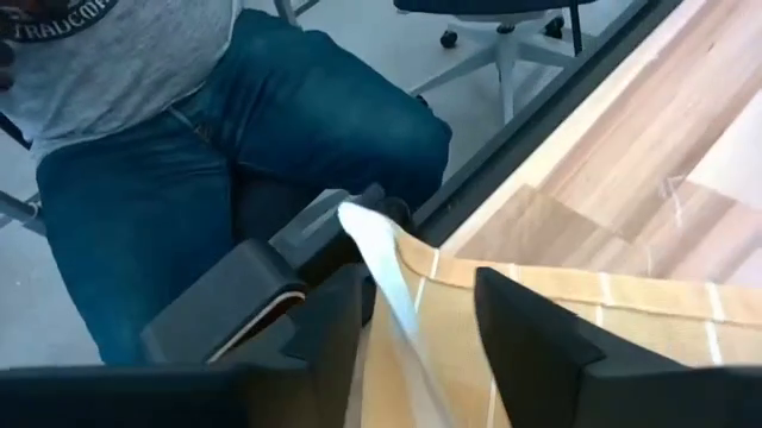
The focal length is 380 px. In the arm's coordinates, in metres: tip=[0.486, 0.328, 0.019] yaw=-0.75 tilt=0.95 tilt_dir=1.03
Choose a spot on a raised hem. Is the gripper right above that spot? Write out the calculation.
Raised hem: at (387, 279)
Spot straight below the gripper: (437, 311)
Offset right in the image ≈ -0.011 m
Offset up in the image ≈ 0.005 m
Image right, in the arm's axes = (cos(yaw), sin(yaw)) = (cos(-0.75), sin(-0.75)) = (0.732, -0.682)
Image up, in the arm's axes = (-sin(yaw), cos(yaw)) = (0.682, 0.732)
Move = offset right * image right + offset up * image up = -0.011 * (0.732, -0.682) + 0.005 * (0.682, 0.732) = (-0.005, 0.011) m
Target = tip + move = (0.486, 0.328) + (-0.005, 0.011) = (0.481, 0.339) m
Distance to move = sqrt((-0.005)^2 + 0.011^2) = 0.012 m
Lined up (within 0.02 m)? 0.012 < 0.02, so yes
